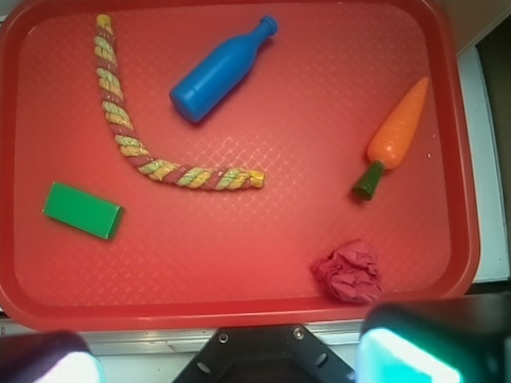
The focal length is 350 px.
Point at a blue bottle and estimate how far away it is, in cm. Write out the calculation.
Location: (222, 69)
Opposite edges: (212, 51), (241, 80)
Span in the image = sqrt((241 - 212)^2 + (80 - 51)^2) = 41 px
Actual span ≈ 3.3 cm
Depth = focal length * actual span / span in the image = 350 * 3.3 / 41 = 28.2 cm
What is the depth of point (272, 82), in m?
0.305
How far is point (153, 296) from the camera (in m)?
0.286
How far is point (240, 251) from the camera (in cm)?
29.0
